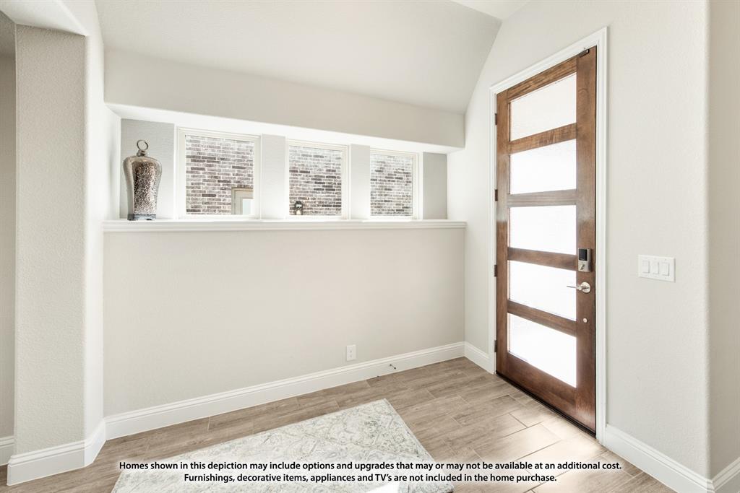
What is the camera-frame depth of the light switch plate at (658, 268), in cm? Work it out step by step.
Opposite edges: (637, 267), (674, 269)
Physical span across the view ≈ 20.3 cm
Apparent span = √((674 − 637)² + (269 − 267)²) = 37 px
Focal length ≈ 290 px
Depth = focal length × physical span / apparent span = 290 × 20.3 / 37 = 159.1 cm
